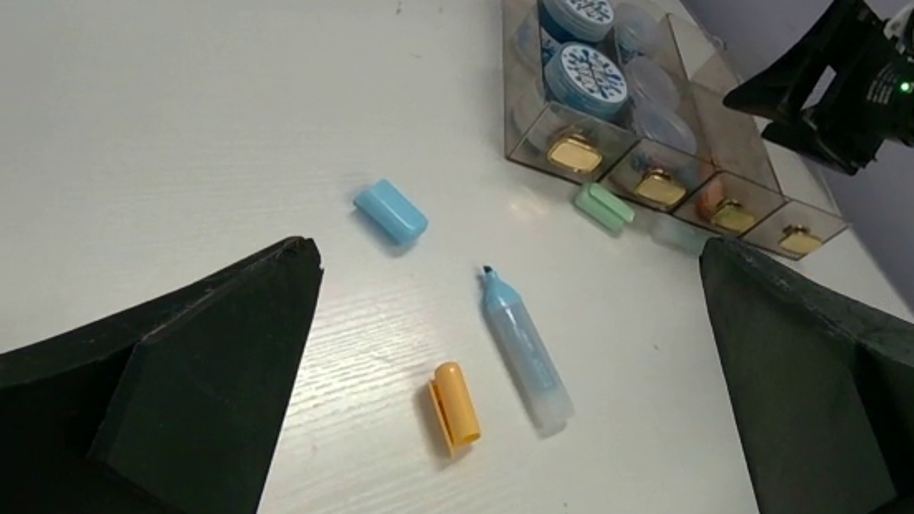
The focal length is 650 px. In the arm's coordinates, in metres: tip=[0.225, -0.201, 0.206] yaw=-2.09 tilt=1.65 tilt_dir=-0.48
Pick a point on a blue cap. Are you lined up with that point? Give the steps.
Blue cap: pixel (384, 202)
Where the gripper would land if lowered vertically: (290, 502)
Gap right in the image: about 0.010 m
Gap up in the image: about 0.164 m
Image right, in the arm's axes = (cos(yaw), sin(yaw)) = (cos(-2.09), sin(-2.09)) = (-0.496, -0.868)
Image up, in the arm's axes = (-sin(yaw), cos(yaw)) = (0.868, -0.496)
Move = gap right * image right + gap up * image up = 0.010 * (-0.496, -0.868) + 0.164 * (0.868, -0.496) = (0.137, -0.090) m
Goal = tip + move = (0.225, -0.201) + (0.137, -0.090) = (0.362, -0.291) m
Length of the move = sqrt(0.137^2 + (-0.090)^2) = 0.164 m
Lined up (within 0.02 m)? 0.164 >= 0.02, so no
